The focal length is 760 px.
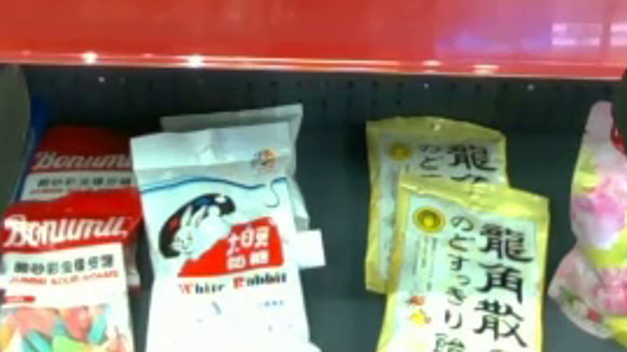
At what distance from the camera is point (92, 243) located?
2.046 feet

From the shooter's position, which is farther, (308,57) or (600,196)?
(600,196)

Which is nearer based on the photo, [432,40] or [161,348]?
[432,40]

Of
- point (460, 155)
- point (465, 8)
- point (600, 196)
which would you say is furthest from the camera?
point (460, 155)

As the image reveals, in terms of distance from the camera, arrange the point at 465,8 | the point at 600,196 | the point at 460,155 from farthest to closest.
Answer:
the point at 460,155 → the point at 600,196 → the point at 465,8

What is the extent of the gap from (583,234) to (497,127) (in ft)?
0.683

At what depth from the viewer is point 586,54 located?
283 millimetres

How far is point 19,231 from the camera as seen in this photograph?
0.632 meters

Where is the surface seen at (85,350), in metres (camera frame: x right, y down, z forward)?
(-0.182, 0.137, 0.599)

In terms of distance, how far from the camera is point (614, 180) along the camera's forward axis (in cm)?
55.2

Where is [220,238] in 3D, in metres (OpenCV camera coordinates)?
(-0.080, 0.052, 0.637)

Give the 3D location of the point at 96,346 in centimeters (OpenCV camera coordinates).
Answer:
(-17.3, 13.4, 60.1)

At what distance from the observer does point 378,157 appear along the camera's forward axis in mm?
718

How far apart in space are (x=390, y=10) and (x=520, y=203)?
17.98 inches

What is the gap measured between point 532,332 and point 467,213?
11.2cm

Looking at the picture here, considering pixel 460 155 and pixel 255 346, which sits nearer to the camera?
pixel 255 346

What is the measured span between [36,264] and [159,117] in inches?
7.85

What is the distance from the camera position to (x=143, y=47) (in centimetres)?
27.4

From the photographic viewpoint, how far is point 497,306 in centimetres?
63.0

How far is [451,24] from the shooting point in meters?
0.274

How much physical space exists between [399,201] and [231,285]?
0.546 feet

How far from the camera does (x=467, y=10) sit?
27.2cm

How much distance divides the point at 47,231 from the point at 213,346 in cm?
17.0
